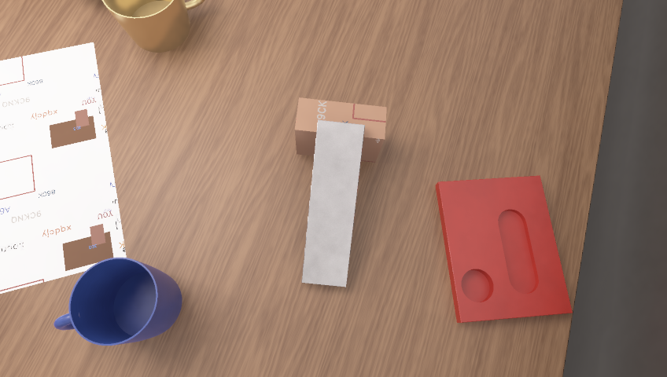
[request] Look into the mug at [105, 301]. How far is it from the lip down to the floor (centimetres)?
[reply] about 8.1 centimetres
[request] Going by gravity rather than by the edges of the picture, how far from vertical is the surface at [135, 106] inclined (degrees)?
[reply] about 90°
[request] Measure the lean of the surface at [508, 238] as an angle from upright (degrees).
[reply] about 90°
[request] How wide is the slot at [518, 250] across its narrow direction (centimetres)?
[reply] about 3.4 centimetres
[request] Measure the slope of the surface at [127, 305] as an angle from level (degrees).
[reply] about 0°
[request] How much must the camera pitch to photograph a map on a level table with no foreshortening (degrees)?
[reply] about 18°
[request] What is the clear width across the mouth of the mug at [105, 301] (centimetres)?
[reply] about 7.4 centimetres
